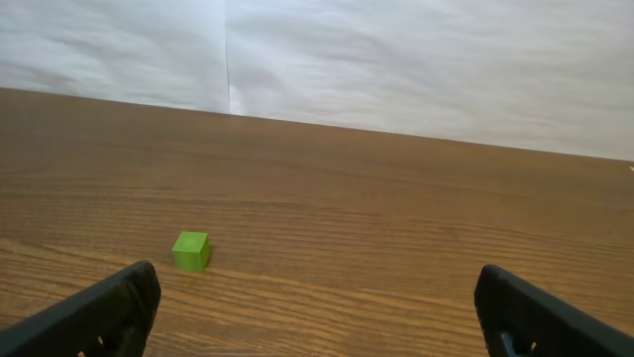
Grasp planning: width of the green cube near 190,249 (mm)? 34 mm
